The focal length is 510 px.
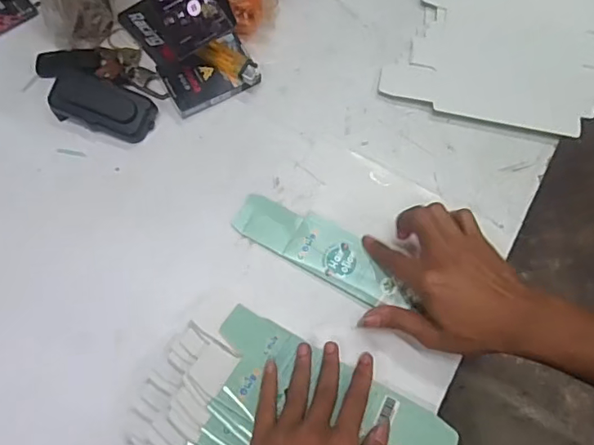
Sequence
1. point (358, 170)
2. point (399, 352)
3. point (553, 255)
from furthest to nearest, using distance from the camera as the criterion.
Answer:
point (553, 255) > point (358, 170) > point (399, 352)

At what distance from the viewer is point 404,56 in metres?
0.579

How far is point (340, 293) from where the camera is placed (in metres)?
0.477

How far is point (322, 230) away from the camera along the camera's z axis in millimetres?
498

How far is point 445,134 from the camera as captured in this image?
0.546 metres

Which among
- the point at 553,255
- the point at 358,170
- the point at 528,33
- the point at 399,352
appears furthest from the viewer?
the point at 553,255

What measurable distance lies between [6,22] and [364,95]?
425 mm

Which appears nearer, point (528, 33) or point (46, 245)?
point (46, 245)

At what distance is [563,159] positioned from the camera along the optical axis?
1.285m

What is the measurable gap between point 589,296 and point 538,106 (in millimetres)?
851

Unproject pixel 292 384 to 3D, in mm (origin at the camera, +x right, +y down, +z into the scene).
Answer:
(-4, 135, 429)

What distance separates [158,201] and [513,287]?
0.340 meters

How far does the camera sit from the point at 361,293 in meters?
0.477

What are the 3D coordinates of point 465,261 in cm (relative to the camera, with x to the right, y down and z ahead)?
(14.0, 3.2, 42.5)

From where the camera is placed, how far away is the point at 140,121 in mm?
520

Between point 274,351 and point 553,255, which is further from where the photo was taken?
point 553,255

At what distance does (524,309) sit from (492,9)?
1.261 ft

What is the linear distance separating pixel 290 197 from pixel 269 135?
0.249 feet

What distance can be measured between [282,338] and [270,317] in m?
0.023

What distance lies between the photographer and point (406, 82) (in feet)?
1.860

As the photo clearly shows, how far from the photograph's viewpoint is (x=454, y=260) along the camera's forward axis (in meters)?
0.426

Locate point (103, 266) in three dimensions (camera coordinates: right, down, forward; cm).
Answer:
(-19.0, 4.3, 49.4)
